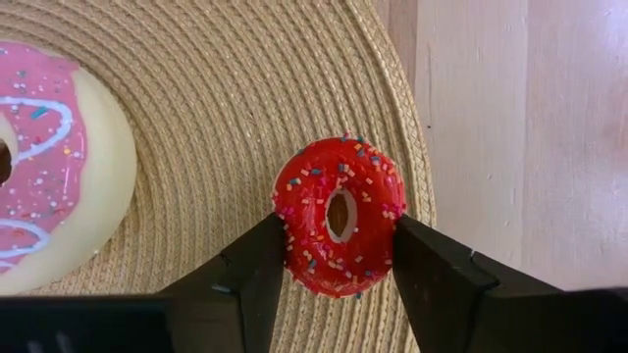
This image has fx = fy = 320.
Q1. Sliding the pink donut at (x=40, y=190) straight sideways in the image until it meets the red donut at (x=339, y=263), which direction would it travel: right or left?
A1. right

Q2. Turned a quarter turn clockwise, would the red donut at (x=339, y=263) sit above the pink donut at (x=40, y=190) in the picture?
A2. no

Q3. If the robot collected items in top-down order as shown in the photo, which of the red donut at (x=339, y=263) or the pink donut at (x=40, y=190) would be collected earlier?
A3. the pink donut

